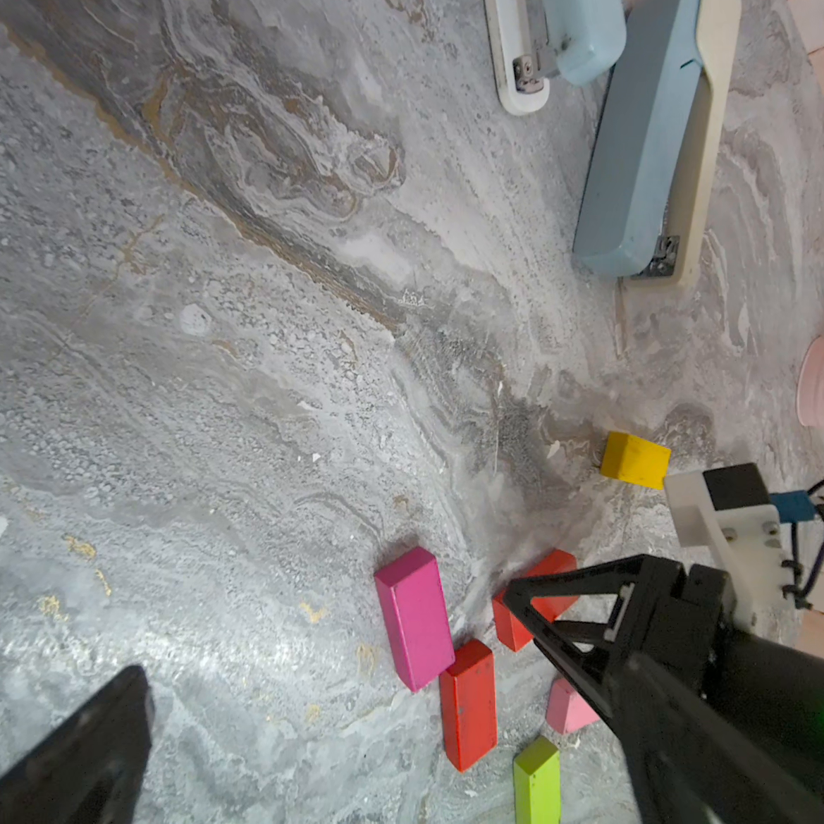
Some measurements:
Operator: Can you tell me the distance from the gripper's fingers to the magenta block @ (x=409, y=579)?
Robot: 12.7 centimeters
Operator: How far forward must the end effector still travel before its fingertips come level with the red block @ (x=470, y=678)?
Robot: 10.2 centimeters
Operator: How far past the fingertips, in the pointing direction, is the yellow block @ (x=634, y=458)?
Robot: 19.6 centimeters
Operator: the stapler @ (x=653, y=158) relative to the jaws, all three axes please
Robot: right 13.6 centimeters, up 8.6 centimeters, forward 20.6 centimeters
Operator: Which way should the end effector shift to line up with the red block @ (x=470, y=678), left or right?
Robot: right
Operator: What lateral correction lines the TCP up with the yellow block @ (x=634, y=458)?
Robot: right 16.0 centimeters
